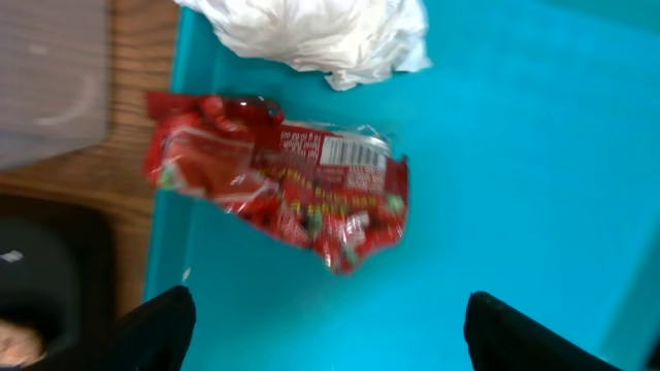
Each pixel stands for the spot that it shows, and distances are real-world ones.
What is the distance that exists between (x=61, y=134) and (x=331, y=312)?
184 mm

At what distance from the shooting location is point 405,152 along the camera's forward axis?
187 millimetres

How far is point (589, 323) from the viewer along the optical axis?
21.2 cm

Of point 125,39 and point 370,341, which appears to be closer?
point 125,39

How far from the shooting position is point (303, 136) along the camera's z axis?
6.53 inches

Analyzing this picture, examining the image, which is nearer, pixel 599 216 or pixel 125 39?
pixel 125 39

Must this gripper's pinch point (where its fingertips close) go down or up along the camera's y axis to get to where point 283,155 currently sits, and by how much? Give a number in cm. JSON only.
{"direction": "up", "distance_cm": 4.8}

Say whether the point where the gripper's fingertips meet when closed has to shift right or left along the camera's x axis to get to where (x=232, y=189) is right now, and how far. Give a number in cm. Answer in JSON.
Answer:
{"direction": "left", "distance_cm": 4.3}

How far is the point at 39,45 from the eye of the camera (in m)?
0.17

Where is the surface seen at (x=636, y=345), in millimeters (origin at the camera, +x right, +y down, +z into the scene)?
(190, 99, 207)

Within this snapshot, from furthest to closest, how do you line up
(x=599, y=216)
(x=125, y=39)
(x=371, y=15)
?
(x=599, y=216) → (x=125, y=39) → (x=371, y=15)

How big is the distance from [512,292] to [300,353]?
0.456 ft

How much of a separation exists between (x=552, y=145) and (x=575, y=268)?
0.261 feet

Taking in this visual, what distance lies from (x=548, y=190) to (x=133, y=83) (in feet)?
0.79

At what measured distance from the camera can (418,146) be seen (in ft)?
0.61

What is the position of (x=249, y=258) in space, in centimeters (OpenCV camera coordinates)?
(-4.9, 4.3, 20.0)

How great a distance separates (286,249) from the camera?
0.20m

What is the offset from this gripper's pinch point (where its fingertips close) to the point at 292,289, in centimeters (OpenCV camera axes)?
(-2.3, 2.9, 10.9)

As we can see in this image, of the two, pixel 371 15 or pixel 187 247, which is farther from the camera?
pixel 187 247

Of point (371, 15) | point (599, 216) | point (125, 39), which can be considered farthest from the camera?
point (599, 216)

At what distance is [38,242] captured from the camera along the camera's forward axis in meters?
0.19

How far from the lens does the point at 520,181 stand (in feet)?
0.63

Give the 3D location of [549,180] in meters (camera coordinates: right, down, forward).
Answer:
(0.126, -0.003, 0.191)

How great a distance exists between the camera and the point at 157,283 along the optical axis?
0.19 metres

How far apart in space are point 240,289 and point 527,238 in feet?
0.58

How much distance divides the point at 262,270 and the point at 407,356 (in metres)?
0.11

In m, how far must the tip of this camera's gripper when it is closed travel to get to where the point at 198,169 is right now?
0.09
